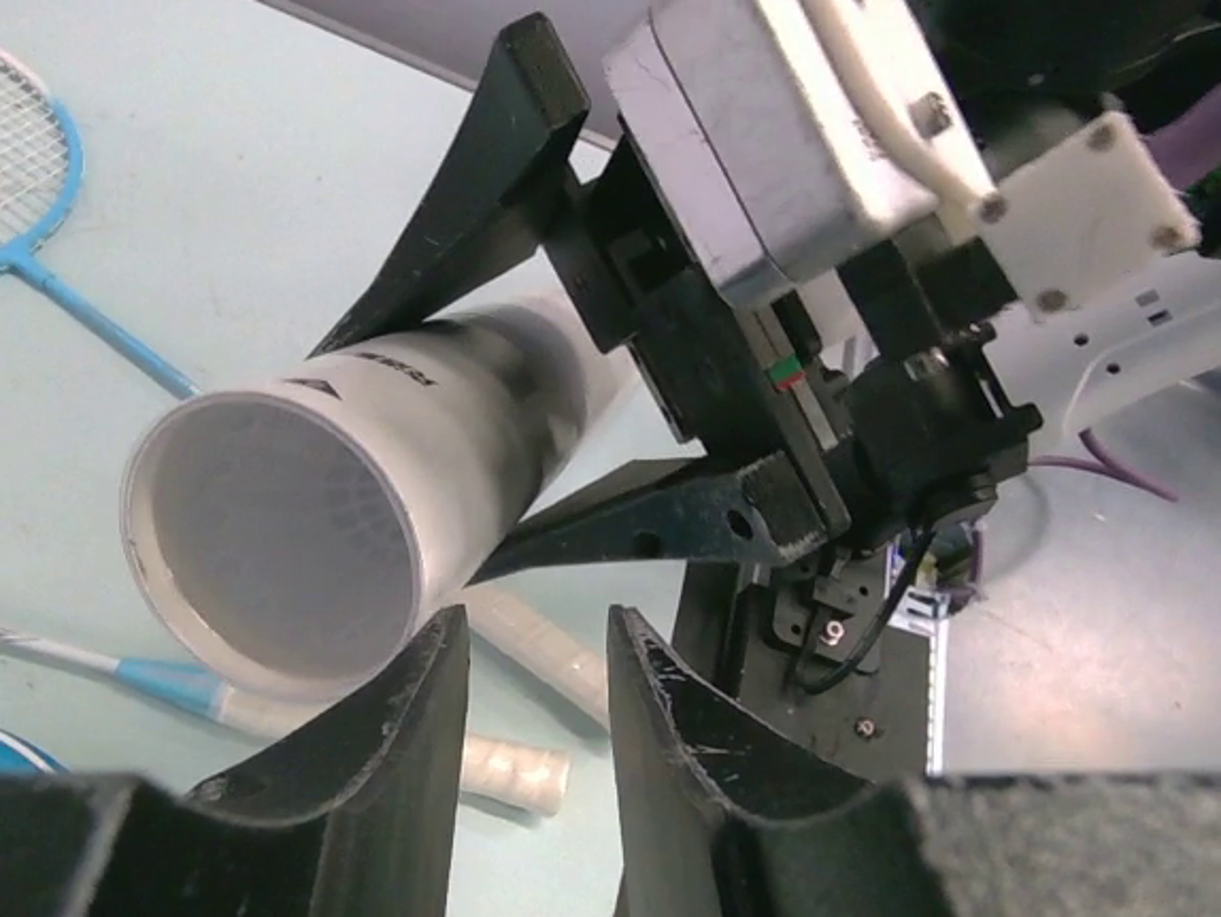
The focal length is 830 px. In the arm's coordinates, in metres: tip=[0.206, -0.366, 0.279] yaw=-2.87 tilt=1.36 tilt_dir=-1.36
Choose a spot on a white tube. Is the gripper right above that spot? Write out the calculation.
White tube: pixel (315, 507)
Spot straight below the gripper: (398, 812)
Offset right in the picture ≈ -0.043 m
Offset up in the picture ≈ 0.034 m
Picture right, in the arm's axes = (cos(yaw), sin(yaw)) = (cos(-2.87), sin(-2.87)) = (-0.963, -0.268)
Picture up, in the arm's axes = (-sin(yaw), cos(yaw)) = (0.268, -0.963)
Move = offset right × picture right + offset up × picture up = -0.043 × (-0.963, -0.268) + 0.034 × (0.268, -0.963) = (0.051, -0.021) m
New position = tip + move = (0.206, -0.366) + (0.051, -0.021) = (0.257, -0.387) m
Length of the move = √(0.051² + (-0.021)²) = 0.055 m
Lined up (within 0.02 m)? 0.055 ≥ 0.02, so no
